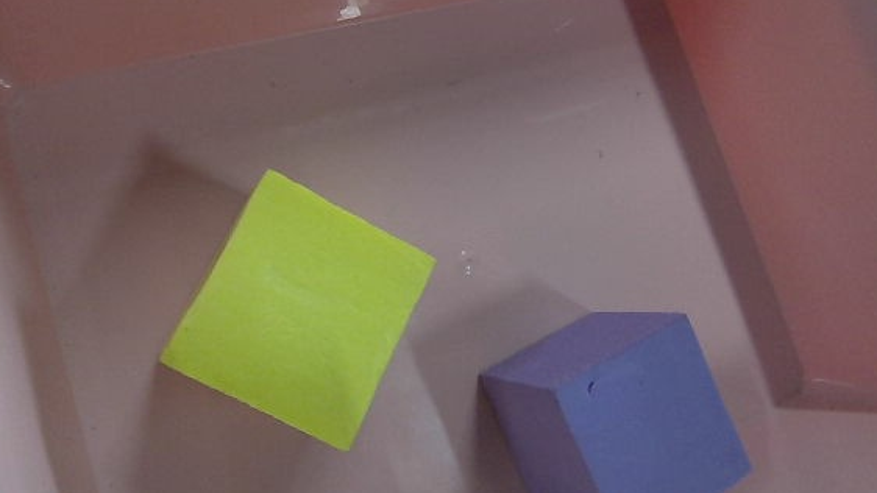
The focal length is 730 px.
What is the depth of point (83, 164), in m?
0.260
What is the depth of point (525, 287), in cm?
30.8
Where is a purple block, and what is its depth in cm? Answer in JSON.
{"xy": [614, 417], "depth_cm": 24.2}
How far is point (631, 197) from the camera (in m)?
0.337
